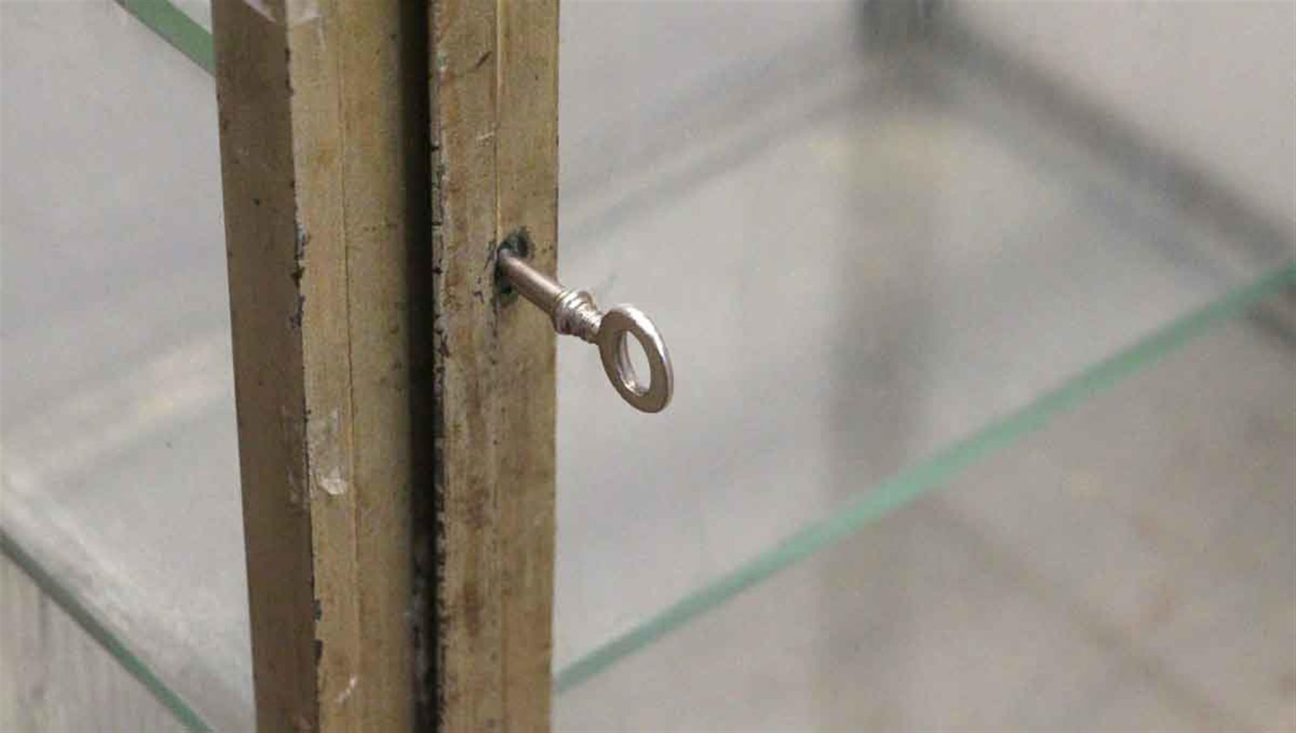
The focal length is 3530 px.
I need to know which of the point at (321, 253) and the point at (28, 273) is farther from the camera.

The point at (28, 273).

how far away is the small metal key at (594, 326) from the camera in this shot
Round it. Say it as you would aloud.

Fifty centimetres.

Calculate the distance from the point at (321, 253) to the small metal key at (594, 326). Round it. Say it as you would aloud.

Four centimetres.

how far apart the point at (28, 273) and the point at (196, 20)
Round it. Say it as you would aloud.

Eight centimetres.

Tell me the distance from the viewpoint to the point at (587, 192). Round it. Say it as you would aloud.

Fifty-seven centimetres.

At what distance from the camera does the point at (196, 20) appear? Round it. Say it as you would aloud.

Fifty centimetres.

